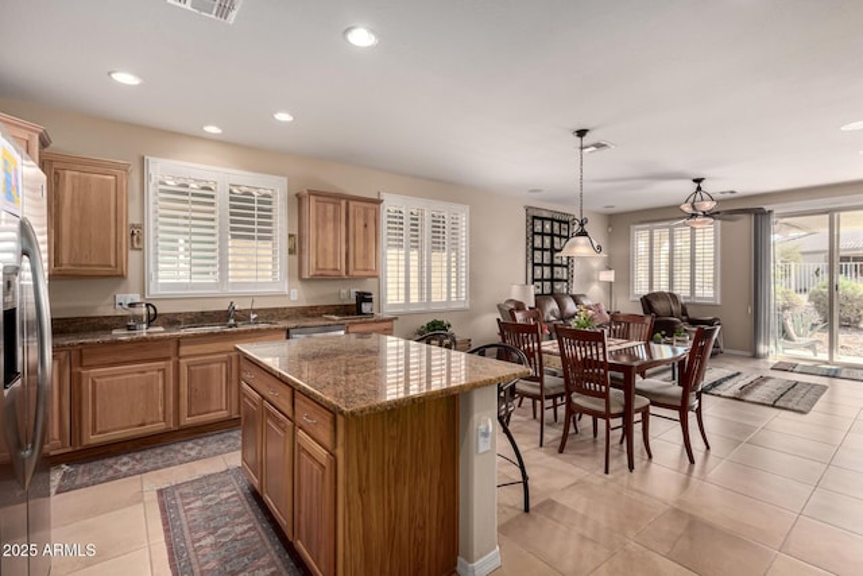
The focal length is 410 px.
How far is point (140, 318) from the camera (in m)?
3.703
